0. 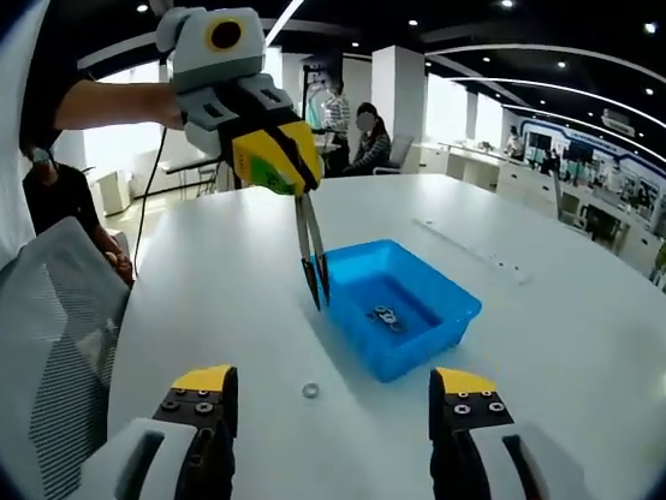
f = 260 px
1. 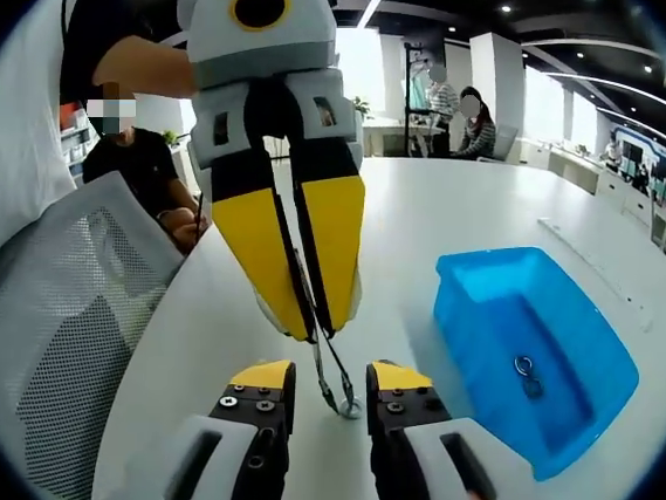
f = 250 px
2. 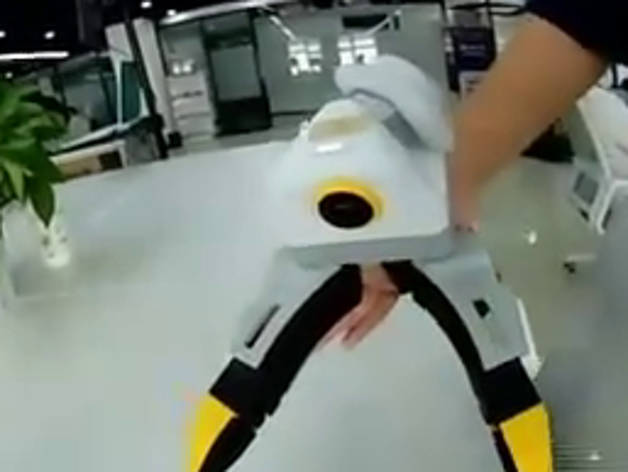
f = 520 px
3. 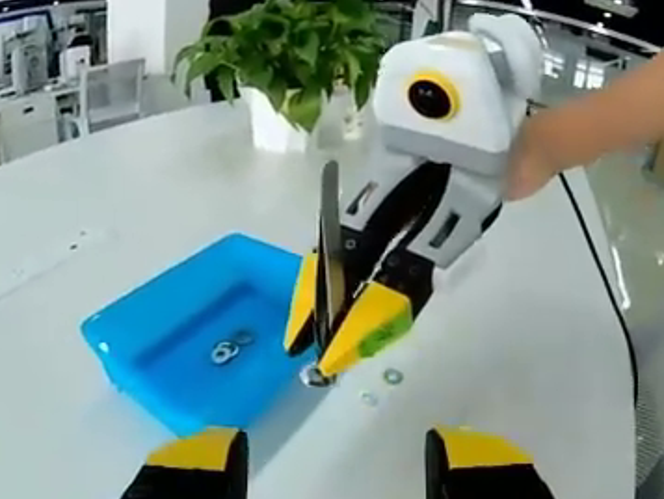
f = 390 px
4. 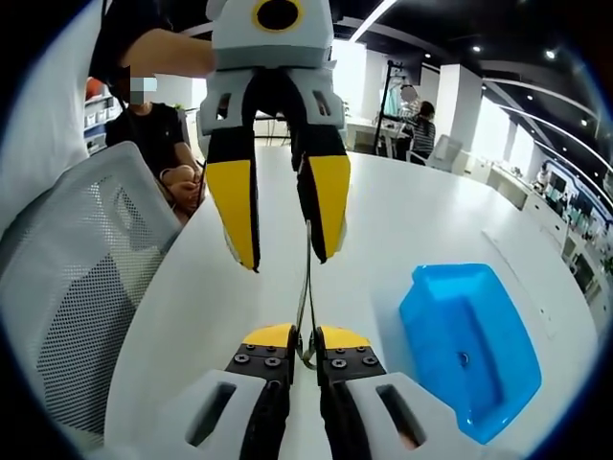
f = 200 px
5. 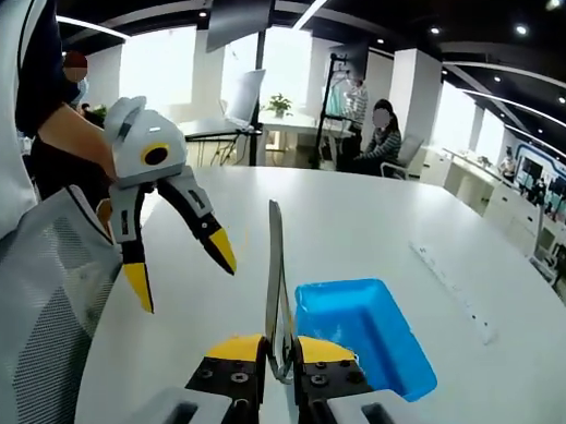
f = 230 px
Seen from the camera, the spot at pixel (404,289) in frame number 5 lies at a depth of 33.5 cm.
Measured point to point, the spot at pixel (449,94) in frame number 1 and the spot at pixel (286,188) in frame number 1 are 192.5 cm apart.
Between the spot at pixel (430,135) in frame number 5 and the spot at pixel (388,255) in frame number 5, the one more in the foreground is the spot at pixel (388,255) in frame number 5.
